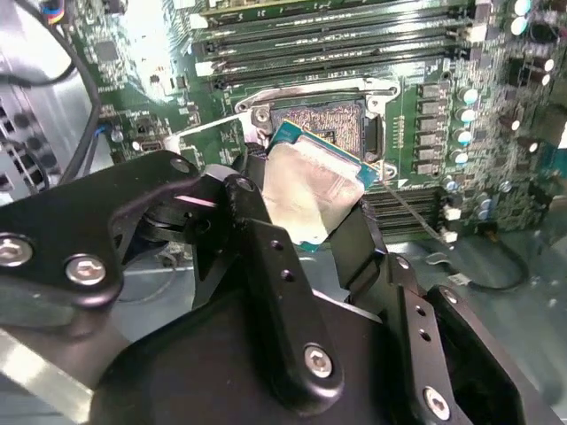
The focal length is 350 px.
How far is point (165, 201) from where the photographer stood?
94 mm

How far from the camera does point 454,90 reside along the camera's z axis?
215 mm

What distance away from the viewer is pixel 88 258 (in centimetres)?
6.2

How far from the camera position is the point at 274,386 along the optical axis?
60mm

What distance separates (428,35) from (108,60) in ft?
0.618

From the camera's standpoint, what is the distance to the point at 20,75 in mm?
227

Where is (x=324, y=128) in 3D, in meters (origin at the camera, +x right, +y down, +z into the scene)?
(0.027, -0.052, 0.225)

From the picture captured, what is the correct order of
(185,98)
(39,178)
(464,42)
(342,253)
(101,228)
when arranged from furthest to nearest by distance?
(39,178) → (185,98) → (464,42) → (342,253) → (101,228)

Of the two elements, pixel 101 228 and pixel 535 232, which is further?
pixel 535 232

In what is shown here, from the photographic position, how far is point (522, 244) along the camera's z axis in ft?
0.841

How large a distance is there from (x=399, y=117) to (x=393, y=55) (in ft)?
0.126

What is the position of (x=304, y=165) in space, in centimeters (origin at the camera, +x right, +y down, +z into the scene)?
(0.9, -1.8, 13.7)

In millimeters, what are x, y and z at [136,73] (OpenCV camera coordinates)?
(-89, -85, 214)

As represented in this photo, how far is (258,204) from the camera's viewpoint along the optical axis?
4.17 inches

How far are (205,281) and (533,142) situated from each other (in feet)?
0.743

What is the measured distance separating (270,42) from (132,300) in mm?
203

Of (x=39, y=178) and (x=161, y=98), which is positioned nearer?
(x=161, y=98)

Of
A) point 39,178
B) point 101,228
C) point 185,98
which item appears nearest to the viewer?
point 101,228

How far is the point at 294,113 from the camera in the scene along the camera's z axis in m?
0.220

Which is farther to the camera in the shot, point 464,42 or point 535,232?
point 535,232

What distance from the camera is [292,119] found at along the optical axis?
222 mm

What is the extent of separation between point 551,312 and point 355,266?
0.521ft

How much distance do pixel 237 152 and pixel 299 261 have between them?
6.58 inches
